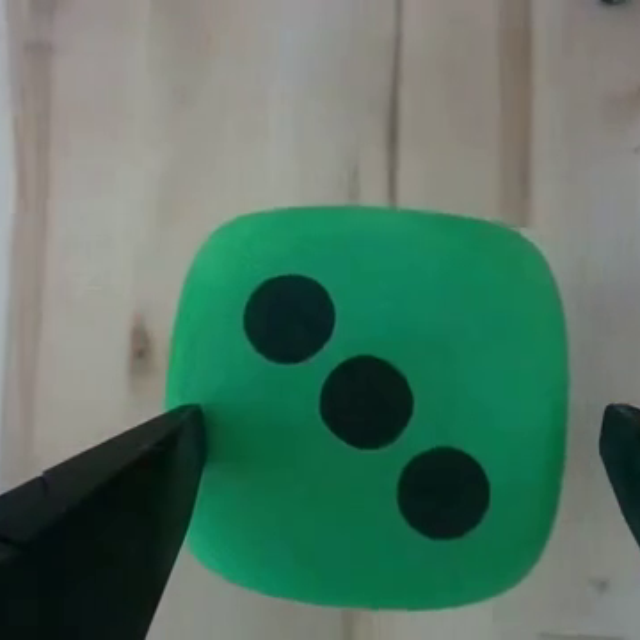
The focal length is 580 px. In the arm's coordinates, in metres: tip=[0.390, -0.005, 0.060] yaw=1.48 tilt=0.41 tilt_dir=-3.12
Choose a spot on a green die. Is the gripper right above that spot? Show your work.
Green die: at (368, 363)
Going straight down, the gripper lands at: (408, 425)
Offset right in the picture ≈ -0.007 m
Offset up in the picture ≈ 0.011 m
Picture right, in the arm's axes = (cos(yaw), sin(yaw)) = (cos(1.48), sin(1.48)) = (0.091, 0.996)
Picture up, in the arm's axes = (-sin(yaw), cos(yaw)) = (-0.996, 0.091)
Move = offset right * picture right + offset up * picture up = -0.007 * (0.091, 0.996) + 0.011 * (-0.996, 0.091) = (-0.012, -0.006) m
New position = tip + move = (0.390, -0.005) + (-0.012, -0.006) = (0.378, -0.011) m
Distance to move = sqrt((-0.012)^2 + (-0.006)^2) = 0.013 m
Lined up (within 0.02 m)? 0.013 < 0.02, so yes
